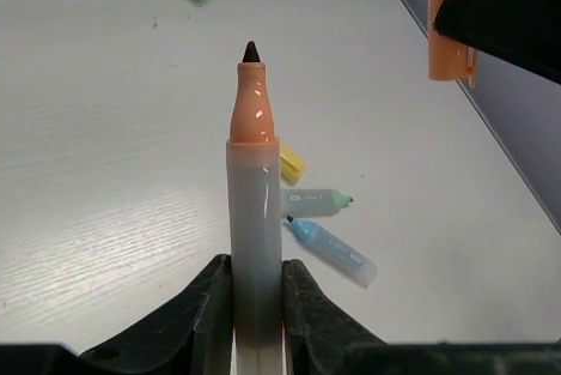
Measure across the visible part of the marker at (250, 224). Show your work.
Physical size ~ 1.3 cm
Edges: (230, 225), (280, 224)
Size in pixels = sqrt((280 - 230)**2 + (225 - 224)**2) = 50 px
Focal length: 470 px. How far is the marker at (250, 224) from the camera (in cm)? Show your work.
Depth = focal length * physical size / size in pixels = 470 * 1.3 / 50 = 12.2 cm
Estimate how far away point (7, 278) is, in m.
0.305
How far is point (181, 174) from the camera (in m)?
0.406
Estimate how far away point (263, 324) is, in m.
0.123
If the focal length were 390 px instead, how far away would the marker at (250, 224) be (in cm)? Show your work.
Depth = focal length * physical size / size in pixels = 390 * 1.3 / 50 = 10.1 cm
